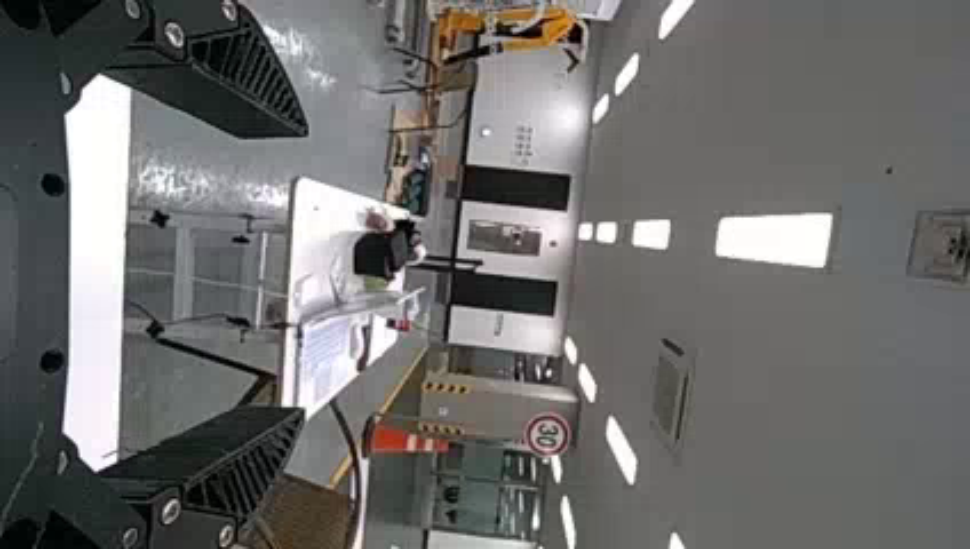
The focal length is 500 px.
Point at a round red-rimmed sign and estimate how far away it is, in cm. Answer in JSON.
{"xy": [547, 428], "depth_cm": 510.8}
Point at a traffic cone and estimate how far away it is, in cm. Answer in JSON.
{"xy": [392, 440], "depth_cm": 477.3}
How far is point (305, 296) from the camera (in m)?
1.164
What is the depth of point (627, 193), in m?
6.182
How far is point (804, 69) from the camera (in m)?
2.743
